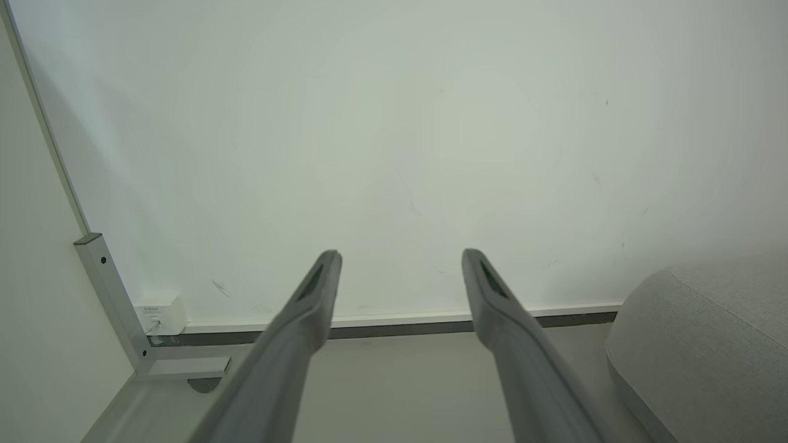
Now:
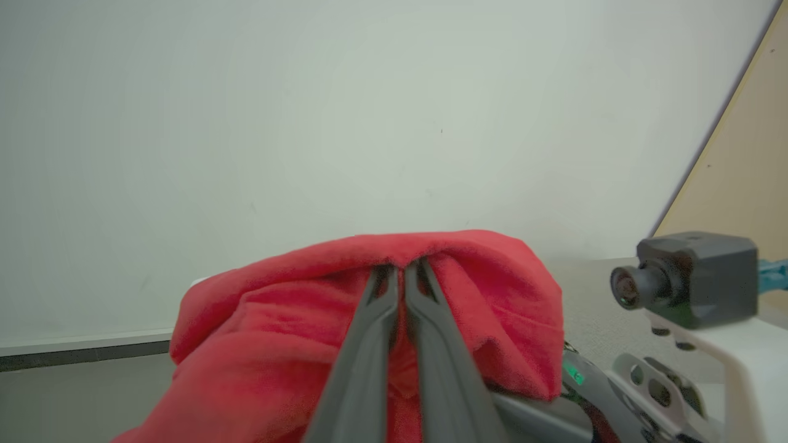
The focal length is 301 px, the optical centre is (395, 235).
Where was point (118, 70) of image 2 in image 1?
[304, 83]
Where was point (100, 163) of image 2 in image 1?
[295, 164]
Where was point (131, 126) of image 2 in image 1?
[315, 129]
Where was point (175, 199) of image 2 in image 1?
[348, 189]
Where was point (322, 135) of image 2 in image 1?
[473, 111]
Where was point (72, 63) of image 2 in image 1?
[272, 84]
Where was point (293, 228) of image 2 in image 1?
[448, 210]
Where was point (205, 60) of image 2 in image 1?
[367, 60]
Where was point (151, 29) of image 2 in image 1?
[325, 42]
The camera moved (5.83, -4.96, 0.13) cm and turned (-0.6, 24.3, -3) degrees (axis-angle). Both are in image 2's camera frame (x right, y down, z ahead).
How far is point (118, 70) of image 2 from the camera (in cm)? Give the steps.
In image 1: (304, 83)
Lens distortion: too large to triangulate
Depth ≈ 43.6 cm
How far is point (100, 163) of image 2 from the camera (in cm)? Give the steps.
In image 1: (295, 164)
Lens distortion: too large to triangulate
Depth ≈ 47.5 cm
